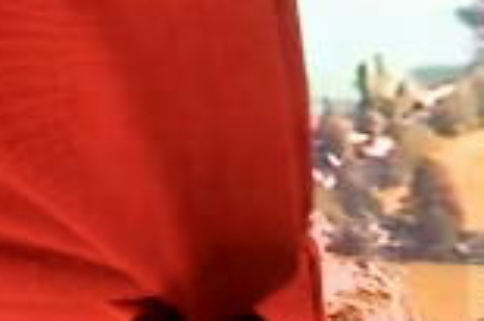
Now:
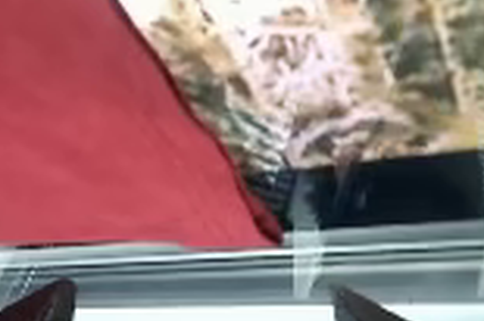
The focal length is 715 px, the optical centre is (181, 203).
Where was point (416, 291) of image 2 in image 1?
out of view
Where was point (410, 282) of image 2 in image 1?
out of view
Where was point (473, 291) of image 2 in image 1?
out of view
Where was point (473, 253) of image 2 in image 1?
out of view
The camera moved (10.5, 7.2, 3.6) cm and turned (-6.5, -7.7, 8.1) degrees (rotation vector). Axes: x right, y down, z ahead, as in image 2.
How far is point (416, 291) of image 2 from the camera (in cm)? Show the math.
In image 1: out of view, so can't triangulate
Estimated depth ≈ 28.4 cm
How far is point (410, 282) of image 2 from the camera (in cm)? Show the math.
In image 1: out of view, so can't triangulate
Estimated depth ≈ 28.1 cm
